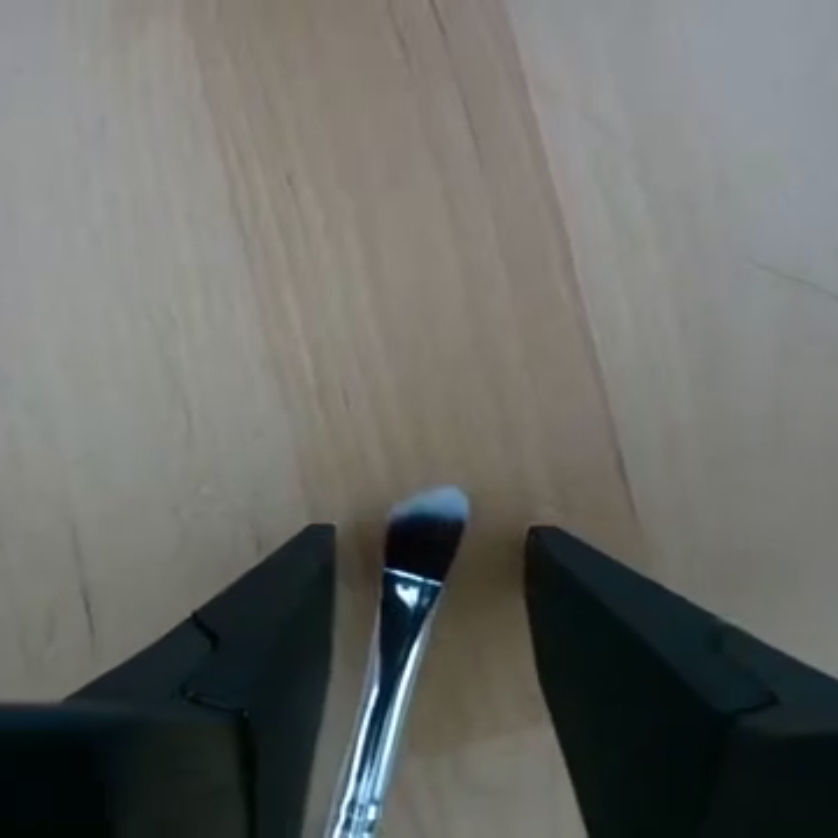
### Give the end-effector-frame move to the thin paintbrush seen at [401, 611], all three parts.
Left: 0.4 cm, down: 0.7 cm, back: 0.3 cm

